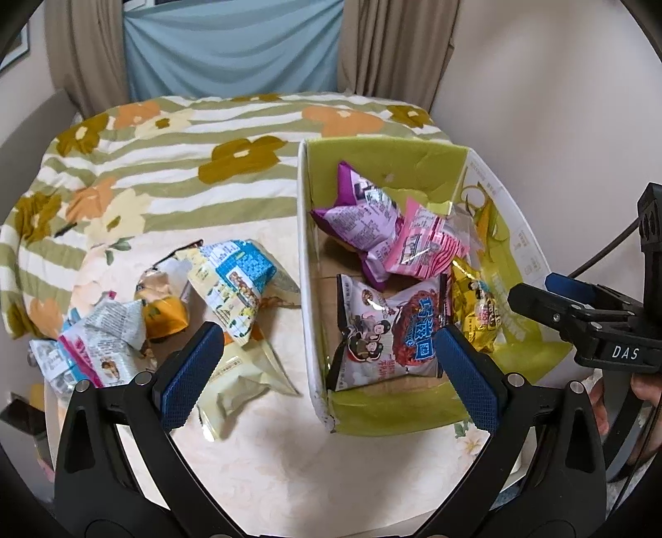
| the surface at <292, 168> z-depth | 69.1 centimeters |
| depth to the surface at <194, 343> | 8.5 centimeters |
| the surface at <183, 188> depth value | 63.6 centimeters |
| the surface at <293, 466> distance from viewpoint | 19.0 centimeters |
| the surface at <219, 391>–the surface at <194, 343> distance | 13.8 centimeters |
| camera-to-surface at <149, 261> distance | 30.5 centimeters |
| the surface at <154, 150> observed depth | 70.1 centimeters |
